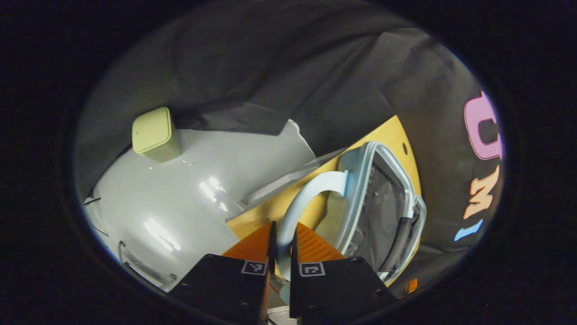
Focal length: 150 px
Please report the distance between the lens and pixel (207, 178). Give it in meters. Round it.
~0.62 m
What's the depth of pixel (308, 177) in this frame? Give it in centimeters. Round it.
~17 cm
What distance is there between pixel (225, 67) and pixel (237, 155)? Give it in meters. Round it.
~0.50 m
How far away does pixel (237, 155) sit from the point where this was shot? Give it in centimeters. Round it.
~72 cm
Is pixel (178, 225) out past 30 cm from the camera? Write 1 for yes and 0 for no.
1
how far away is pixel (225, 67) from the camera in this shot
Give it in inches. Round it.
~11 in
